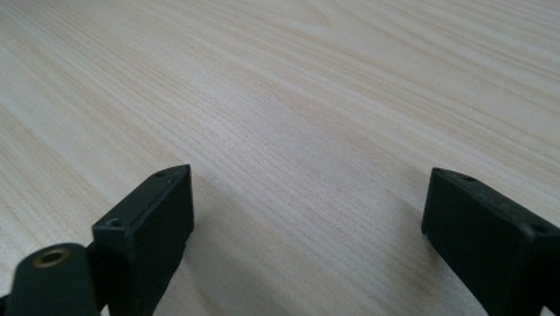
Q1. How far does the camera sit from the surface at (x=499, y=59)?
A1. 14.3 centimetres

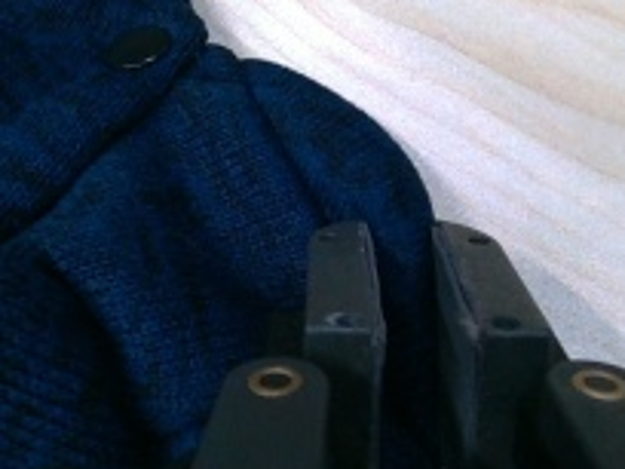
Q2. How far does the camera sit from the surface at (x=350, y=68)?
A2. 13.6 centimetres

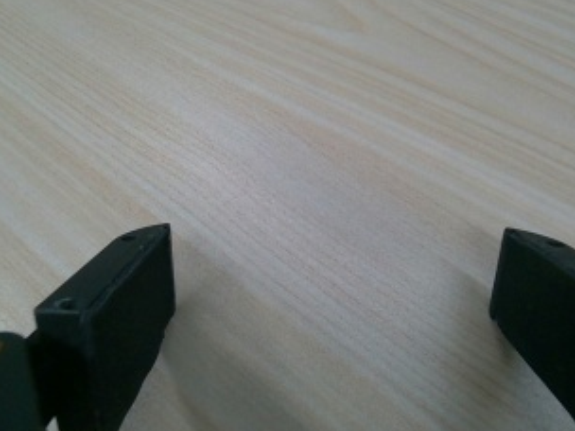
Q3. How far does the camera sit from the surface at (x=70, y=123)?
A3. 13.4 centimetres

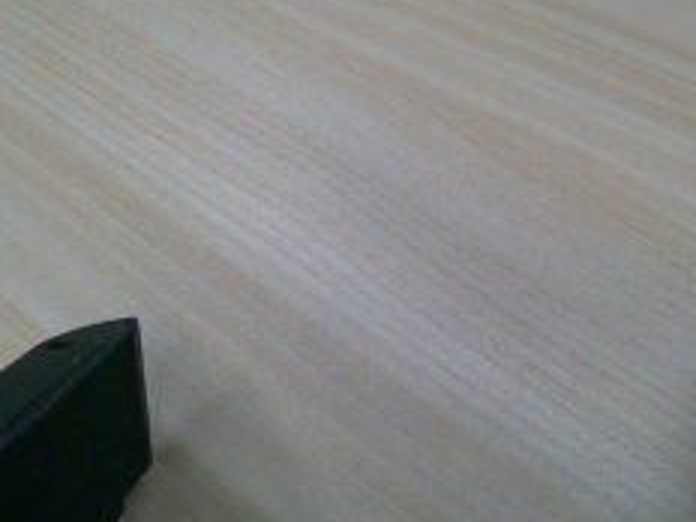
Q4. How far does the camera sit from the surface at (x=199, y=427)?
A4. 10.2 centimetres

